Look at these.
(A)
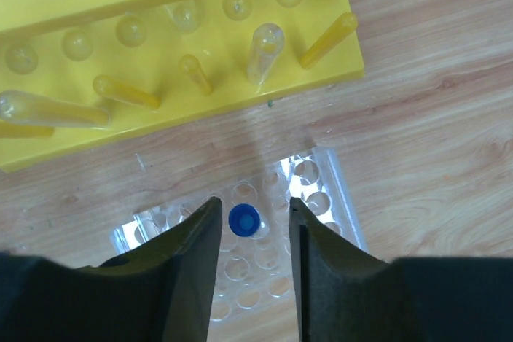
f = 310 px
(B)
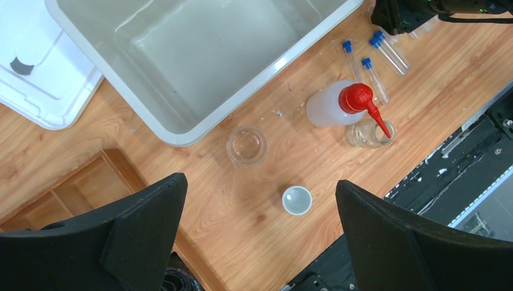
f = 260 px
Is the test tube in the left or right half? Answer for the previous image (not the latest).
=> Left
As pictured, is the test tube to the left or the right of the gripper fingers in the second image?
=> Right
